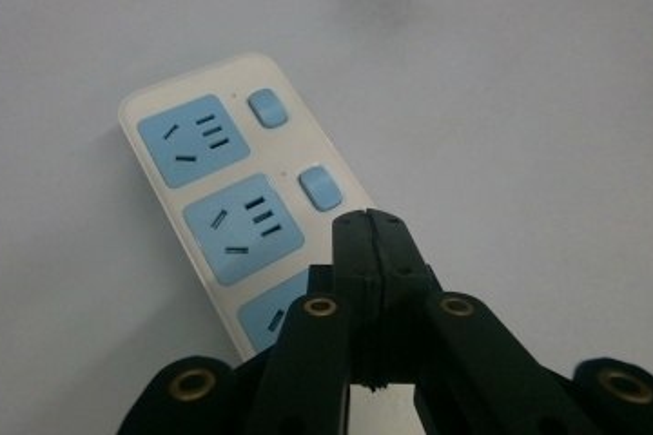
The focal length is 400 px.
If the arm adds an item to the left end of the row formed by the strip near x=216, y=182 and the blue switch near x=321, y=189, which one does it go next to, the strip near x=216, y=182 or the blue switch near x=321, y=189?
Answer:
The strip
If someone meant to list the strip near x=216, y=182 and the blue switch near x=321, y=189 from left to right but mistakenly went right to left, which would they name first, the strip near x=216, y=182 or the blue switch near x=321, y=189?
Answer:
The blue switch
